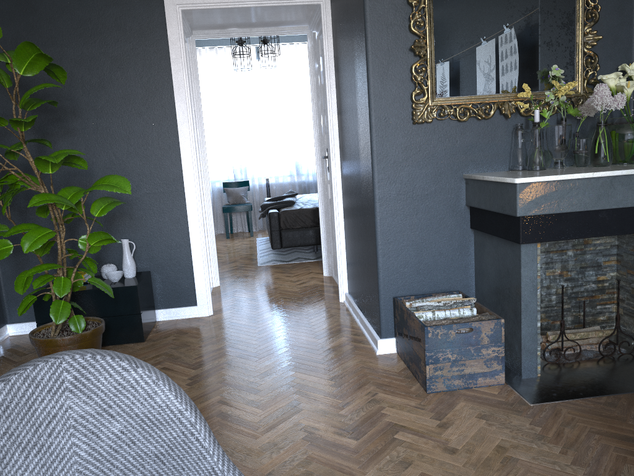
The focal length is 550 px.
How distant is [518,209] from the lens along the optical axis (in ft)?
8.04

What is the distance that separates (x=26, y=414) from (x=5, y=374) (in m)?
0.08

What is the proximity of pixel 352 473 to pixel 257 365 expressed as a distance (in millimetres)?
1185

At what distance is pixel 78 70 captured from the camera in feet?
12.3

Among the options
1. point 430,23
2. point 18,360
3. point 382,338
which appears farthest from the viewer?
point 18,360

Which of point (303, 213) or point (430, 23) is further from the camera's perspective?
point (303, 213)

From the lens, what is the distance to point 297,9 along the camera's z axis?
4201 mm

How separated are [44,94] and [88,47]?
444 mm

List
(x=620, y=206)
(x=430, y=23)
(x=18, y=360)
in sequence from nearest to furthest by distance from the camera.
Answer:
(x=620, y=206) → (x=430, y=23) → (x=18, y=360)

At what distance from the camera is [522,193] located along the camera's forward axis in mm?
2441

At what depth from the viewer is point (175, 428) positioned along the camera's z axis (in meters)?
0.98

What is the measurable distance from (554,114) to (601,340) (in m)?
1.23

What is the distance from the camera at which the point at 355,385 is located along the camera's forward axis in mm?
2707

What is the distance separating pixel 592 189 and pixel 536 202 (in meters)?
0.27

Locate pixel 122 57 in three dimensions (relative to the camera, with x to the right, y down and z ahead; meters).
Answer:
(-1.34, -1.30, 3.78)

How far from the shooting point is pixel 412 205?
3.01 metres

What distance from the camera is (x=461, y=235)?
3.07 metres

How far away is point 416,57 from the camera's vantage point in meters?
2.89

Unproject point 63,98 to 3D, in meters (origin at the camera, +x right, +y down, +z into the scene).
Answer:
(-1.74, -1.02, 3.78)

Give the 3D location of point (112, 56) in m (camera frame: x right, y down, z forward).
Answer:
(-1.40, -1.30, 3.77)

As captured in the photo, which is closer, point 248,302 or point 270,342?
point 270,342

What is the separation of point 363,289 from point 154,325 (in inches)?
61.3

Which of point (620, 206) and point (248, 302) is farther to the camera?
point (248, 302)
